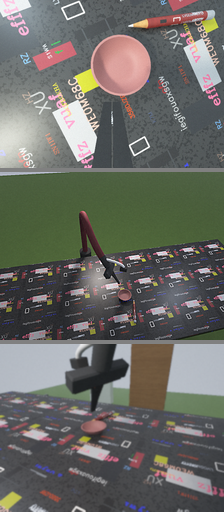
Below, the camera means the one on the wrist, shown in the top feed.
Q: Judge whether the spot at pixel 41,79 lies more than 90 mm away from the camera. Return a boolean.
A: true
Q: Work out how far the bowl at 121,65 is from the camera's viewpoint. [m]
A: 0.206 m
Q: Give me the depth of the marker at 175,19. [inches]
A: 8.2 in
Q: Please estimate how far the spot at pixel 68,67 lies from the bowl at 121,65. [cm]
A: 7.9 cm
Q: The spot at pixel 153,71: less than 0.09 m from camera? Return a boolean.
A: false
